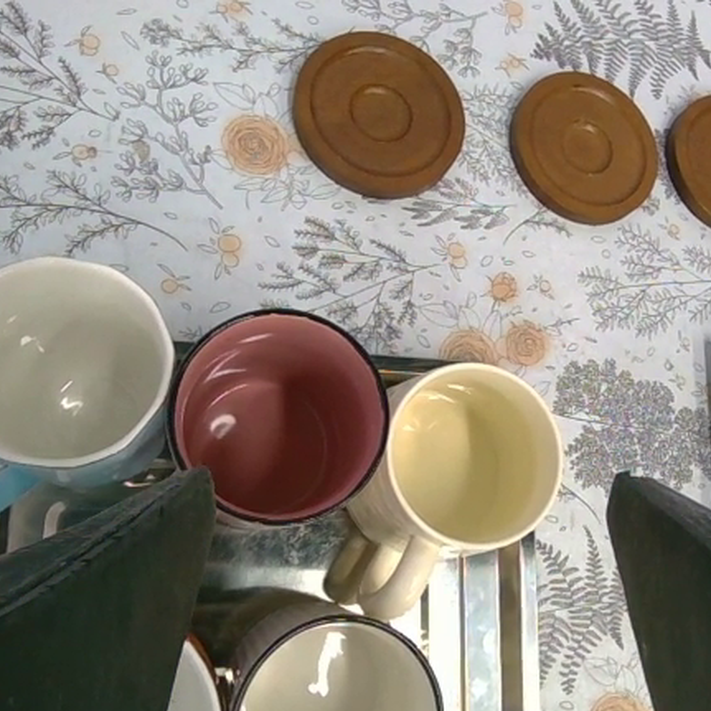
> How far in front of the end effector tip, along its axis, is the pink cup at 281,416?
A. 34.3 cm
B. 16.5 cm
B. 16.5 cm
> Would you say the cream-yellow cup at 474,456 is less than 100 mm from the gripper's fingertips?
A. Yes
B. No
B. No
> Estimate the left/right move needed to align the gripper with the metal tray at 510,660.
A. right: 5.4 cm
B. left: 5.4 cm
A. right: 5.4 cm
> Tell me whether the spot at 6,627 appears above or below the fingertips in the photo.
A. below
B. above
A. below
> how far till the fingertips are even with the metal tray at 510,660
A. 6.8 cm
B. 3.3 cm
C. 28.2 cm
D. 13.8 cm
A. 6.8 cm
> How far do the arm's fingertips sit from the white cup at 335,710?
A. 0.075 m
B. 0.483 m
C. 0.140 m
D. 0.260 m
D. 0.260 m
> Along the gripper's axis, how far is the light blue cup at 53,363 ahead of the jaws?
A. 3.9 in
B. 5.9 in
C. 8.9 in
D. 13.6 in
B. 5.9 in
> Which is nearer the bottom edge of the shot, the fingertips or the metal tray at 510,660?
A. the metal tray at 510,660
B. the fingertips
A. the metal tray at 510,660
